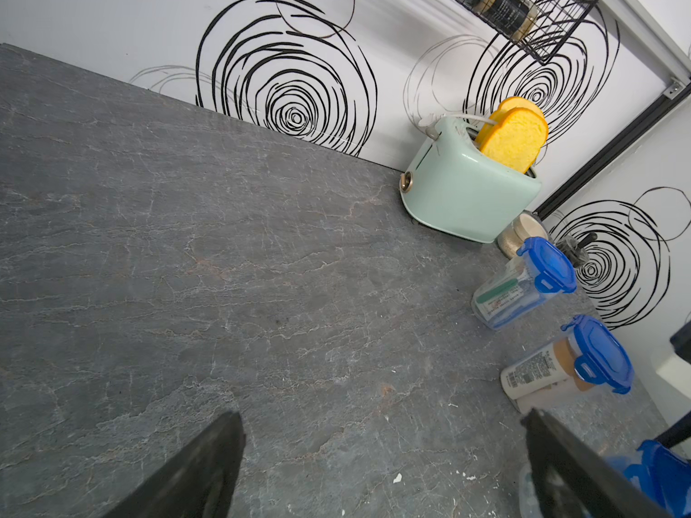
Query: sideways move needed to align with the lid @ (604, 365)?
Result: 10.1 in to the right
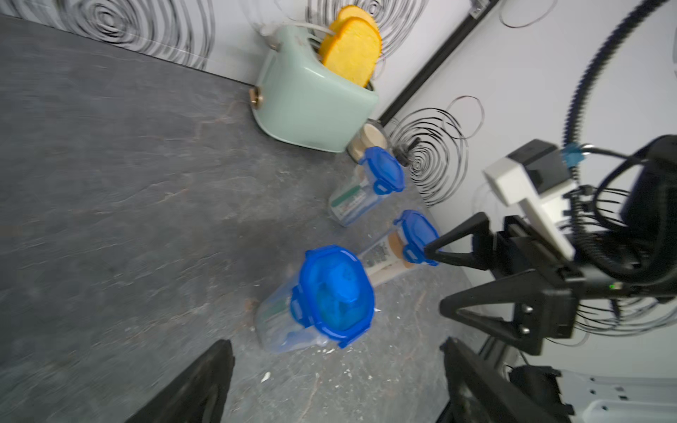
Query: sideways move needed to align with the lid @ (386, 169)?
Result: 3.4 in to the right
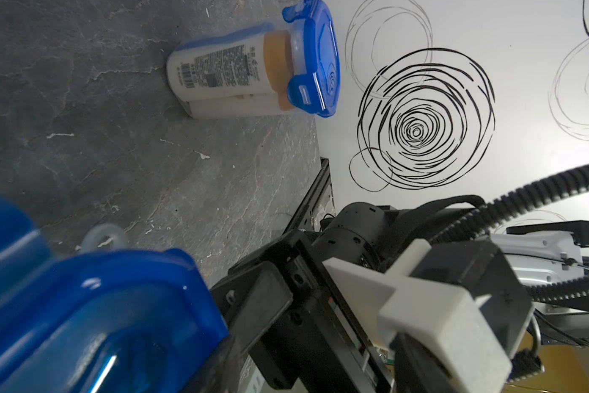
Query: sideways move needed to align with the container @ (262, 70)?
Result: 1.6 in to the left
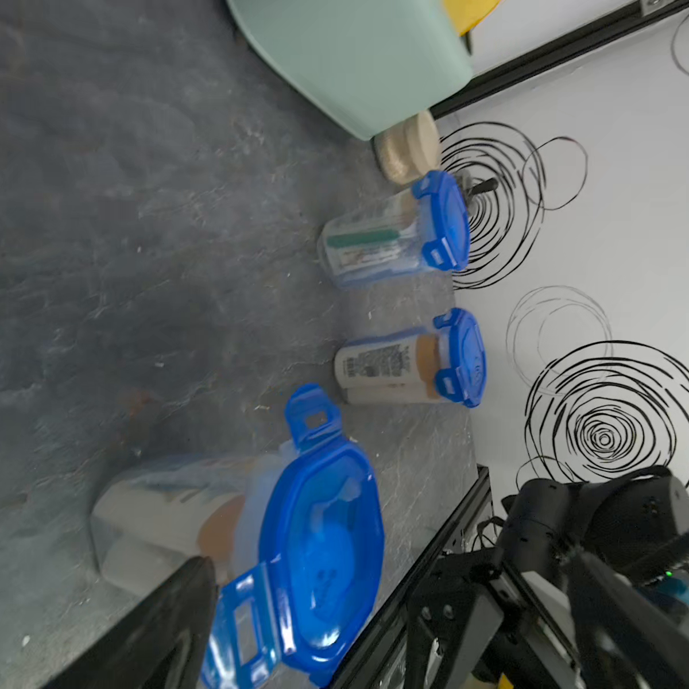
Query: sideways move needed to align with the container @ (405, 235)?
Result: 0.6 in to the right
